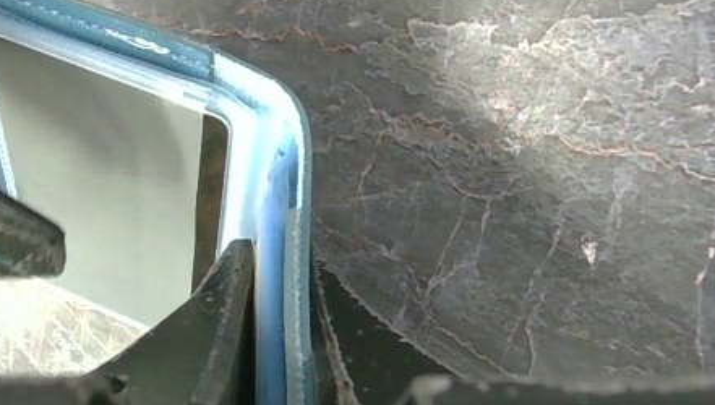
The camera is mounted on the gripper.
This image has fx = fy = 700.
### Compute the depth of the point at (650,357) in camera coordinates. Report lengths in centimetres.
13.7 centimetres or so.

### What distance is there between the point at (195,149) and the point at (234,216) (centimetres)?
Close to 1.6 centimetres.

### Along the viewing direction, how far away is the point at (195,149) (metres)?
0.133 metres or so.

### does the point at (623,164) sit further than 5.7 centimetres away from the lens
Yes.

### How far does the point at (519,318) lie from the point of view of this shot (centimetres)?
Looks like 14.9 centimetres.

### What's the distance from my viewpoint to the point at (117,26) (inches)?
Around 4.8 inches.

